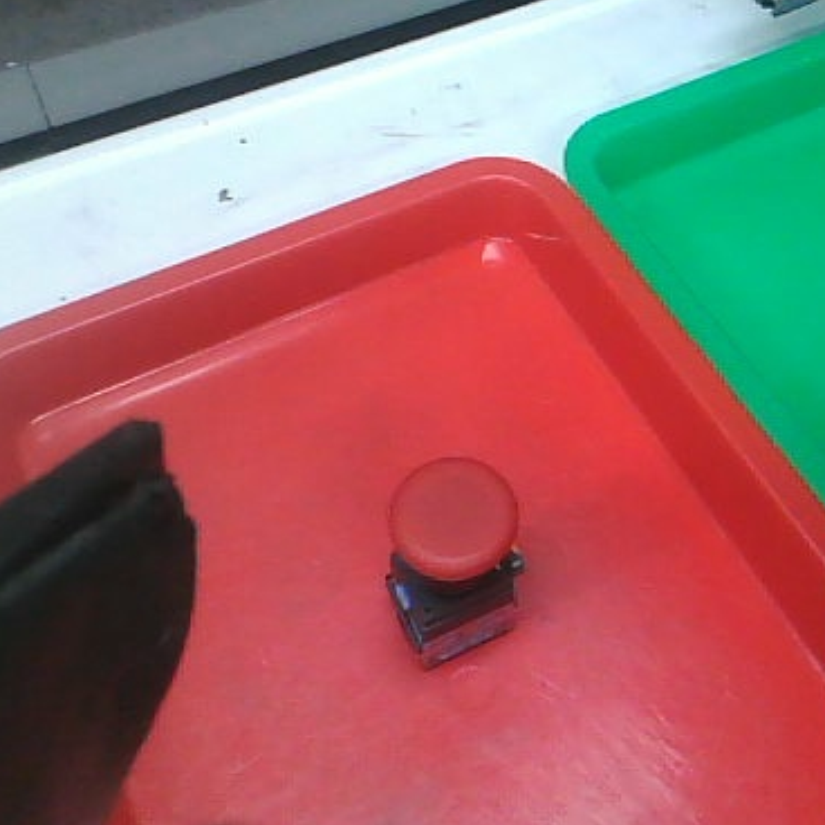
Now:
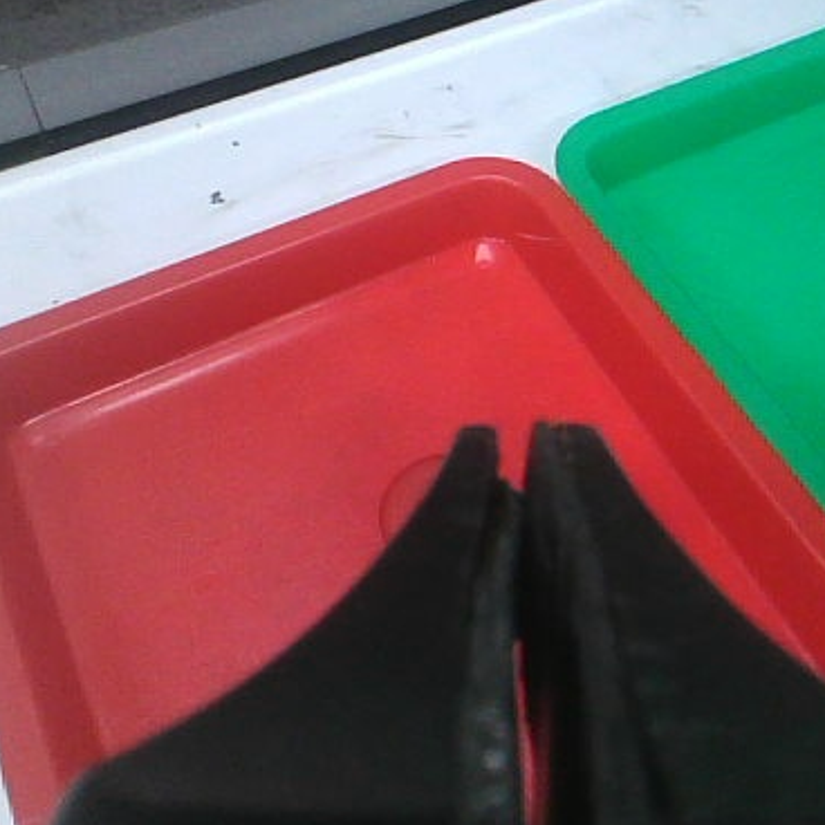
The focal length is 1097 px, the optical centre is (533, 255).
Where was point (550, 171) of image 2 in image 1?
[557, 171]
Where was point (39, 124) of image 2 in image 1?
[47, 121]
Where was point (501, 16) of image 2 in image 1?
[509, 14]
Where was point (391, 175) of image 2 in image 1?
[398, 174]
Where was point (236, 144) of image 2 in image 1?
[243, 142]
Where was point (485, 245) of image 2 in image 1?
[492, 244]
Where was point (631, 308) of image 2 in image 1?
[637, 309]
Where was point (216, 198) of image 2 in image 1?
[223, 196]
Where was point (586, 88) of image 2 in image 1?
[593, 87]
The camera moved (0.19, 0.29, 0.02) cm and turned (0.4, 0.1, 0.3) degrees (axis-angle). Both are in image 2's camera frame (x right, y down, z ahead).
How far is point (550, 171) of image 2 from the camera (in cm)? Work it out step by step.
Match in image 1: (557, 171)
Lens distortion: small
With the camera's turn undone = (557, 171) rotated by (-0.4, -0.1, -0.3) degrees = (555, 179)
Shift in y = 179 - 171 = 8 px, too small to triangulate
Estimated depth ~ 51.6 cm
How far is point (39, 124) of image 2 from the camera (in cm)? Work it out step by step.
Match in image 1: (47, 121)
Lens distortion: small
With the camera's turn undone = (47, 121) rotated by (-0.4, -0.1, -0.3) degrees = (44, 131)
Shift in y = 131 - 124 = 7 px, too small to triangulate
Estimated depth ~ 51.0 cm
